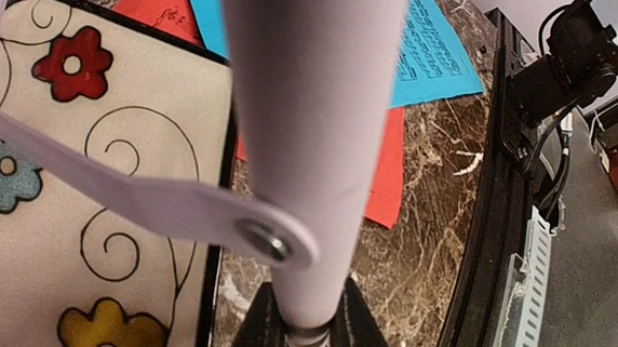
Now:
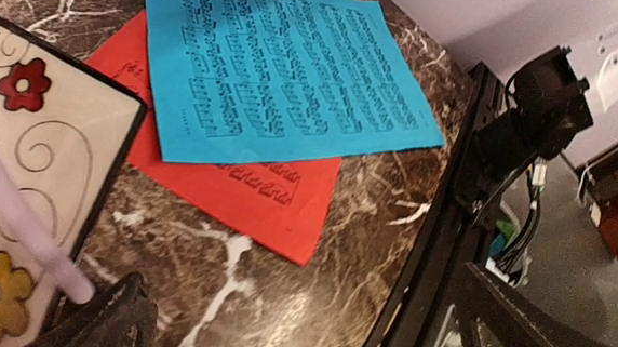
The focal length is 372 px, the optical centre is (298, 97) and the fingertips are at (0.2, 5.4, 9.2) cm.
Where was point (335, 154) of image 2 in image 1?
[398, 103]
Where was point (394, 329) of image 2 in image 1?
[471, 285]
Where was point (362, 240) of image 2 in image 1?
[435, 195]
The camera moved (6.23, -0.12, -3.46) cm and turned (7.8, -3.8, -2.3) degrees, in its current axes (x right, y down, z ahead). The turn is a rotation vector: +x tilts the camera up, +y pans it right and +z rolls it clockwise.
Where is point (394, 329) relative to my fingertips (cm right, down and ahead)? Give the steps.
Match in image 1: (471, 285)
Lens distortion: too large to triangulate
Estimated depth ≈ 23.0 cm
Right of the camera ≈ 7.1 cm
Down from the camera ≈ 17.0 cm
Offset = (right, down, depth) - fingertips = (7.1, 17.0, 23.0) - (0.2, 5.4, 9.2) = (6.9, 11.6, 13.8) cm
If I closed now, would that point be between the fingertips? no
